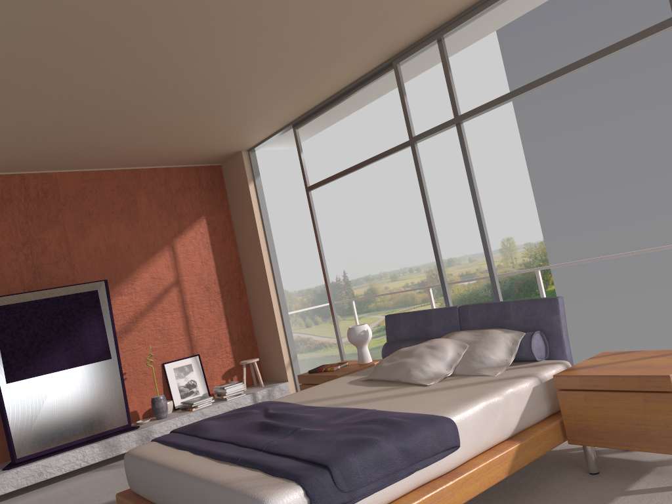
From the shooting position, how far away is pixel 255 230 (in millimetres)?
7169

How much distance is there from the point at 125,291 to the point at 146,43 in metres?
3.46

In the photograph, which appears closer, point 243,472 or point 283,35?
point 243,472

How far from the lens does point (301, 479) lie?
2334 millimetres

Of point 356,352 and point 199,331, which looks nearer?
point 199,331

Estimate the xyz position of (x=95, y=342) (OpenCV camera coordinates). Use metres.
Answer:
(-2.45, 0.92, 5.94)

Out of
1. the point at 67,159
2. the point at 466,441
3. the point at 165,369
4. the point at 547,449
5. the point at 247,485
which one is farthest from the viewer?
the point at 165,369

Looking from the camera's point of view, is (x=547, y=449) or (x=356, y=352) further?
(x=356, y=352)

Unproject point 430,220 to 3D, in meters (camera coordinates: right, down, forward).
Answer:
(0.81, -0.28, 5.04)

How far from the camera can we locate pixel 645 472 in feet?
10.1

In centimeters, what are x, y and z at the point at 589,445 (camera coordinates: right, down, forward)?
(136, 104, 312)

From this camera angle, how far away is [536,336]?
3.70 metres

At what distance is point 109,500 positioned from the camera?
4.62 meters

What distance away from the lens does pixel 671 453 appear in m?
2.79

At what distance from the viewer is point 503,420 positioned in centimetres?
307

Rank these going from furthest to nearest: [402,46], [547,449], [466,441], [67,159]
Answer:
1. [67,159]
2. [402,46]
3. [547,449]
4. [466,441]

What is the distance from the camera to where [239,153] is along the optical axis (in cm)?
723

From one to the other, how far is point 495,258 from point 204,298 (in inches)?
728

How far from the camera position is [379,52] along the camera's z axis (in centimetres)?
494

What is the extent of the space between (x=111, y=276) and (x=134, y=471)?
3.58 metres

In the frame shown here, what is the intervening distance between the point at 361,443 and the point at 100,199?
16.9ft

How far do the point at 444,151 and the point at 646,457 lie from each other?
21637mm

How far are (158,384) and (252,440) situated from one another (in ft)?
13.2
